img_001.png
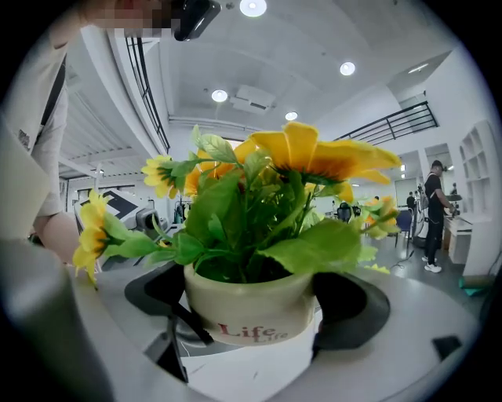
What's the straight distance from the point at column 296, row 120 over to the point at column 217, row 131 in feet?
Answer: 11.5
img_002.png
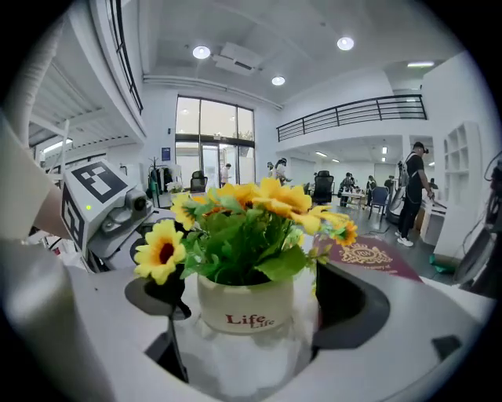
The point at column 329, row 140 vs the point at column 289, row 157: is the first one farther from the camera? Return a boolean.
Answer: False
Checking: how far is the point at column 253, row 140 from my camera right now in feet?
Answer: 16.2
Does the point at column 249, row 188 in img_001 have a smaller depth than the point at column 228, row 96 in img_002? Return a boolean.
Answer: True
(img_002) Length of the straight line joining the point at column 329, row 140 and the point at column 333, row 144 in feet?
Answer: 1.1
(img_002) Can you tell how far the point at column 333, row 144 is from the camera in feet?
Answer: 11.9
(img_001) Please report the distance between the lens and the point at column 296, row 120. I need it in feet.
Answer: 14.9
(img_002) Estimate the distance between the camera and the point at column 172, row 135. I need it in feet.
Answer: 10.4
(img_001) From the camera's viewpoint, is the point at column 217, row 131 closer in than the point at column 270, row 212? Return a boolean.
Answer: False
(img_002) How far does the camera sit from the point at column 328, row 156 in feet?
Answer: 16.2
